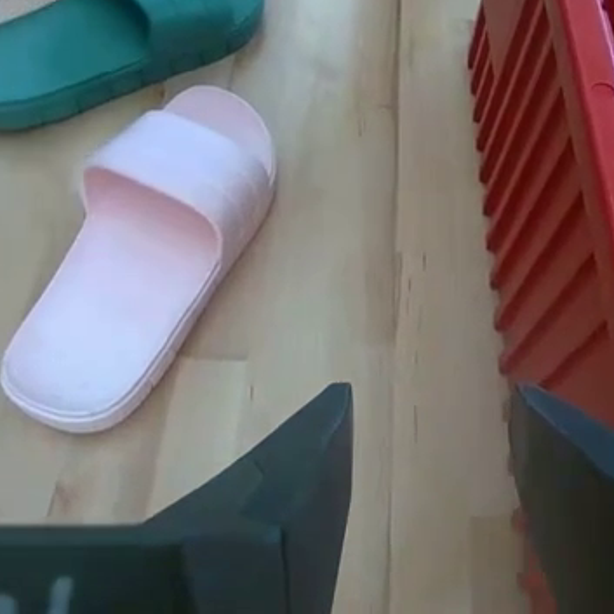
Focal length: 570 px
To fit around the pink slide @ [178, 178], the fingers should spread nine centimetres.
